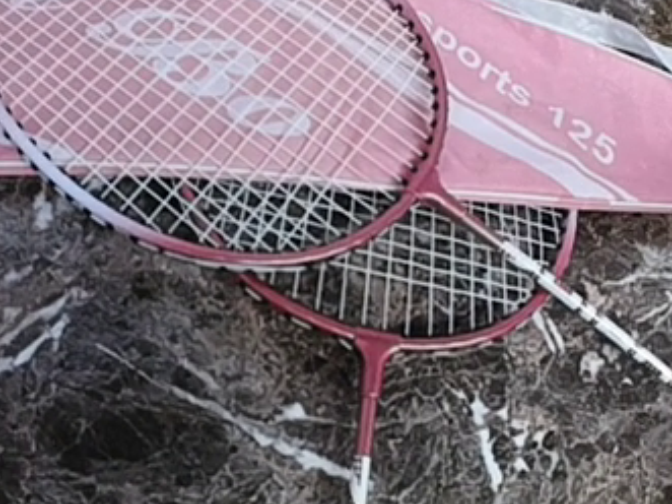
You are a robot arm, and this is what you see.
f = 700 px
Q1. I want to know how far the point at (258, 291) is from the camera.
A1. The camera is 0.264 metres from the point at (258, 291).

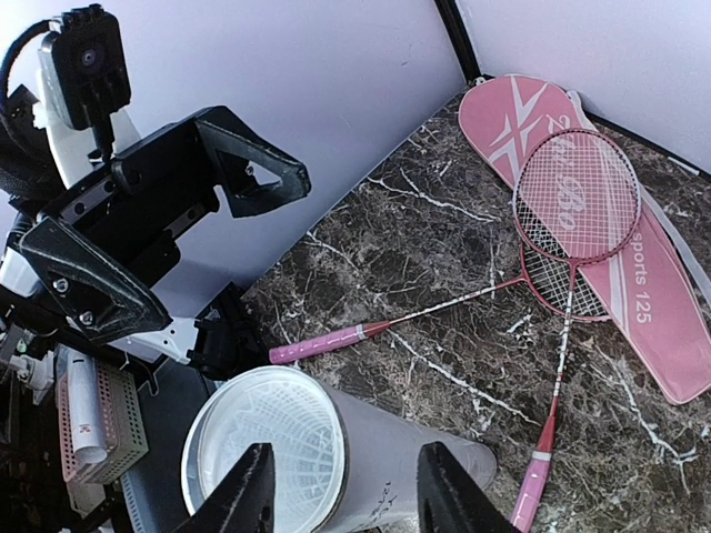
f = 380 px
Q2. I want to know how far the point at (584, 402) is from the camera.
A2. The camera is 0.376 metres from the point at (584, 402).

